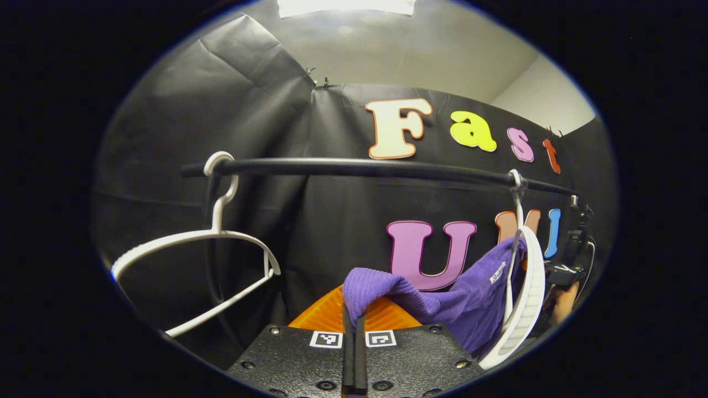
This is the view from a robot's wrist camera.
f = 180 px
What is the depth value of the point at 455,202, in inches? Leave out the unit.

19.6

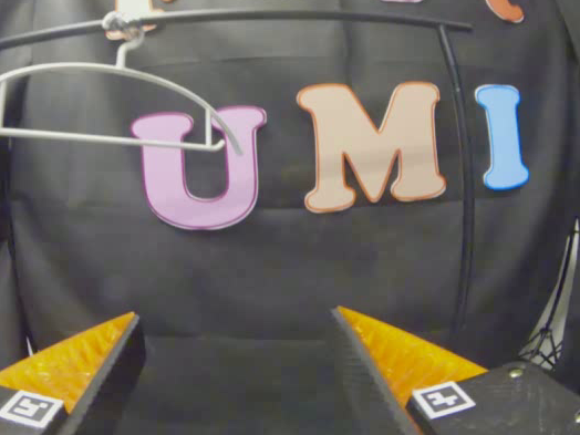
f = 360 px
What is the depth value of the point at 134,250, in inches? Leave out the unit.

29.8

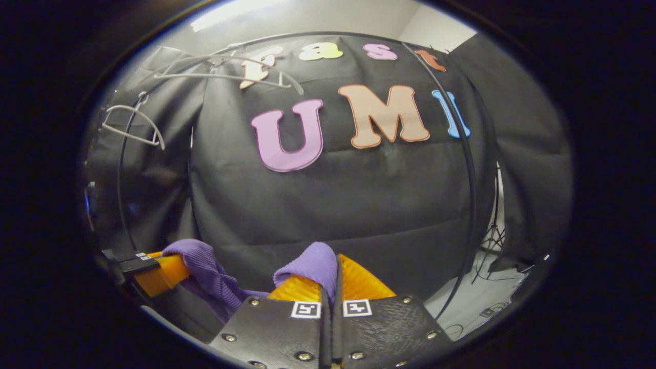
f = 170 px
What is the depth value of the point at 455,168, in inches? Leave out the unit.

21.6

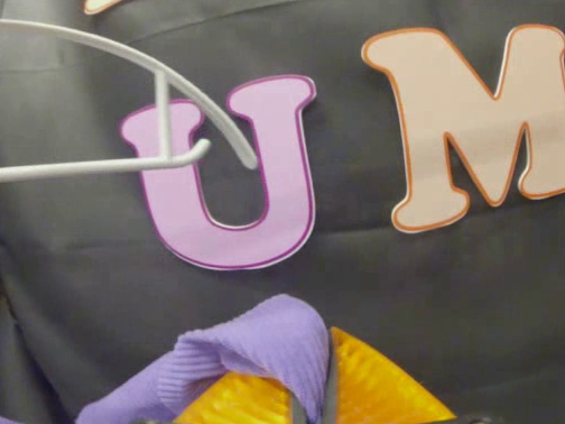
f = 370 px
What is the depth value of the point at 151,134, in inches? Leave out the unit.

19.8

